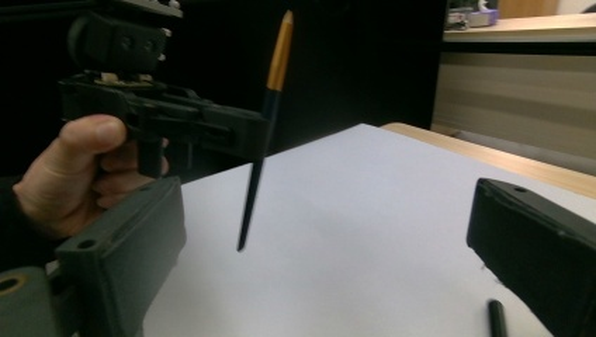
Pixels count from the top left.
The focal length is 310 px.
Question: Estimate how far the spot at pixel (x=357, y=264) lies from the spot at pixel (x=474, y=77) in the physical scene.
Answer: Approximately 153.0 centimetres.

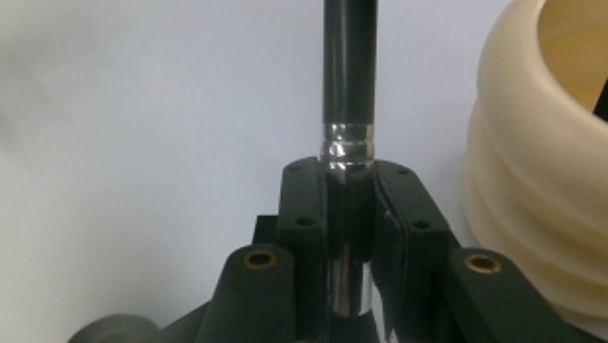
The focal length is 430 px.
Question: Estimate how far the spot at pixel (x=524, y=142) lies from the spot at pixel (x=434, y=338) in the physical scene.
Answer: Approximately 6.9 centimetres.

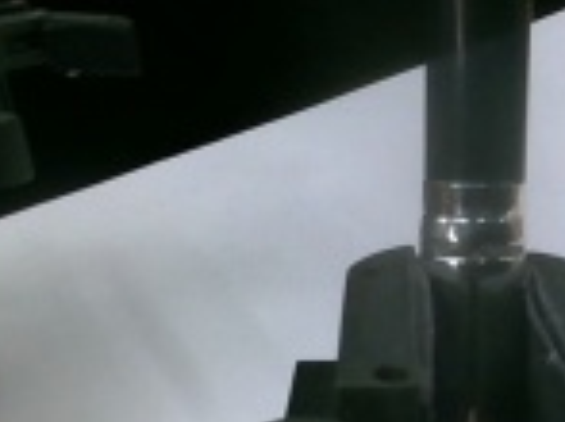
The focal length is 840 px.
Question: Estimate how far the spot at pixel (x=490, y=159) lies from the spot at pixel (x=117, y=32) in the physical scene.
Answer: Approximately 30.8 centimetres.

